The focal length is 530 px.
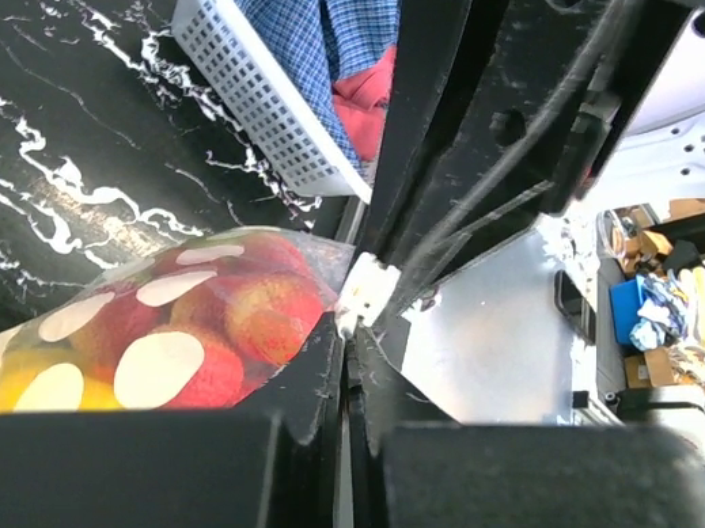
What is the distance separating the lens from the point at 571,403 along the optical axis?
82.2cm

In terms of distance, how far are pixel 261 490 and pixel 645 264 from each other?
4287 mm

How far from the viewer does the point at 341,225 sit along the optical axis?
0.556 m

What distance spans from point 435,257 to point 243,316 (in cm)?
7.3

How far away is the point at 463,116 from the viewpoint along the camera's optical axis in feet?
0.432

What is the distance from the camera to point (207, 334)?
0.180 metres

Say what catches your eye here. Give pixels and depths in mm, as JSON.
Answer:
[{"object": "white slatted basket", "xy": [260, 105], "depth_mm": 438}, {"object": "white zip slider", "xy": [367, 291], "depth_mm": 151}]

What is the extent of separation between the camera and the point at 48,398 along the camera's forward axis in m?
0.172

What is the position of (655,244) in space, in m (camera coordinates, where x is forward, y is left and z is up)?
(3.751, -2.168, 0.137)

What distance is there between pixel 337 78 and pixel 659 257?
13.164 feet

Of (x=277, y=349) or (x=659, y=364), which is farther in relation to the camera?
(x=659, y=364)

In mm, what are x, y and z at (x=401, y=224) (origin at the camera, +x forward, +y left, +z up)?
(151, -14, 11)

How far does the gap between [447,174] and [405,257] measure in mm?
27

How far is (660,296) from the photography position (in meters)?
3.333

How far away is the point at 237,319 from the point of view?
183 mm

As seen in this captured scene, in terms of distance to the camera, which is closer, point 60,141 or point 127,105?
point 60,141

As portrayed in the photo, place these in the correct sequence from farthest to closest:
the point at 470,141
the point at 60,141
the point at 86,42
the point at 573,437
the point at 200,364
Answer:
1. the point at 86,42
2. the point at 60,141
3. the point at 200,364
4. the point at 470,141
5. the point at 573,437

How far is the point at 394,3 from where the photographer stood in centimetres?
43.5
